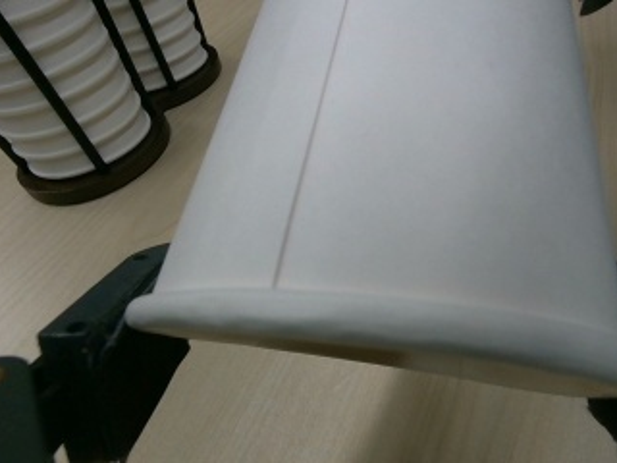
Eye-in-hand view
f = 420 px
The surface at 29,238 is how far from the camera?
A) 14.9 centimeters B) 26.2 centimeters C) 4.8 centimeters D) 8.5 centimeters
B)
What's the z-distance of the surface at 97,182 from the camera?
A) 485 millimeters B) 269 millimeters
B)
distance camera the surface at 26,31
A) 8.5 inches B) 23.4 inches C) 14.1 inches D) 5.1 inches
A)
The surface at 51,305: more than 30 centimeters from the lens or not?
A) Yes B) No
B)
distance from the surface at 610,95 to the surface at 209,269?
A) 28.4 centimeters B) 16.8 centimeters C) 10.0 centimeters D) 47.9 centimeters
A)
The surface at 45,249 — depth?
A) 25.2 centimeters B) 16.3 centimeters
A)
